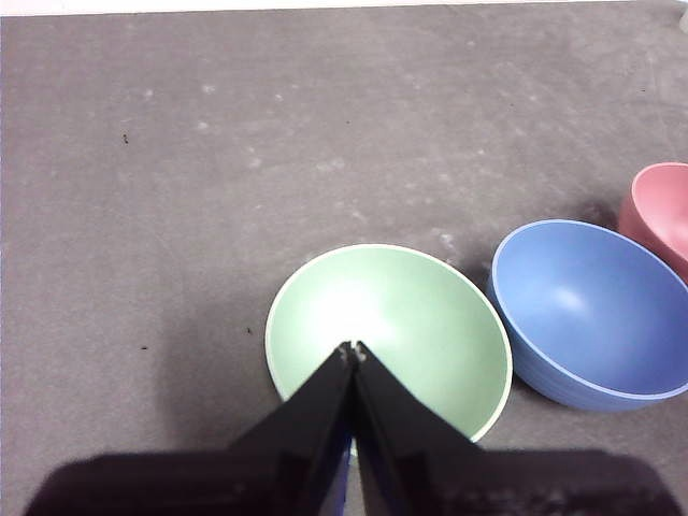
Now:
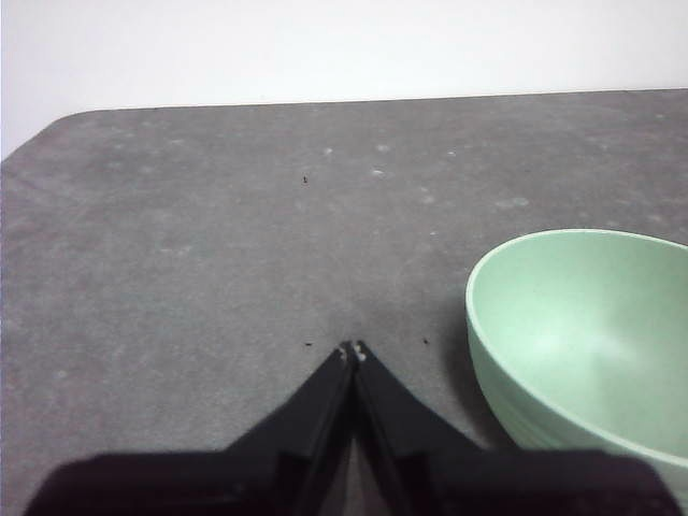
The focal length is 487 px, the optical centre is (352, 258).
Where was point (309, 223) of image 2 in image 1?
[134, 201]
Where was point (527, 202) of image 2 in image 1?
[344, 164]
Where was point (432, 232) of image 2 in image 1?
[257, 206]
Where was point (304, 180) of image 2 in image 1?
[125, 139]
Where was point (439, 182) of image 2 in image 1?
[265, 138]
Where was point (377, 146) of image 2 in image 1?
[202, 86]
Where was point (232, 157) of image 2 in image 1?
[37, 106]
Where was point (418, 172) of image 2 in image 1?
[245, 125]
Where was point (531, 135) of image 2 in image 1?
[355, 71]
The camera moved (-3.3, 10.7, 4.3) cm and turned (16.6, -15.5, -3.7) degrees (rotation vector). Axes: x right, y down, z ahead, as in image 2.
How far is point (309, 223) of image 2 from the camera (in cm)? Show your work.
Match in image 1: (134, 201)
Lens distortion: small
Corrected for the turn = (134, 201) rotated by (-16.6, 15.5, 3.7) degrees = (278, 334)
Shift in y = 334 - 223 = 111 px
Pixels from centre = 334 - 258 = 76 px
Depth = (focal length * move down - pixels from centre * move ahead) / shift = (487 * 10.7 - 76 * 4.3) / 111 = (5210.9 - 326.8) / 111 = 4884.1 / 111 = 44.0 cm
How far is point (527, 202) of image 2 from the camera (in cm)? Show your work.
Match in image 1: (344, 164)
Lens distortion: small
Corrected for the turn = (344, 164) rotated by (-16.6, 15.5, 3.7) degrees = (480, 310)
Shift in y = 310 - 202 = 108 px
Pixels from centre = 310 - 258 = 52 px
Depth = (focal length * move down - pixels from centre * move ahead) / shift = (487 * 10.7 - 52 * 4.3) / 108 = (5210.9 - 223.6) / 108 = 4987.3 / 108 = 46.2 cm
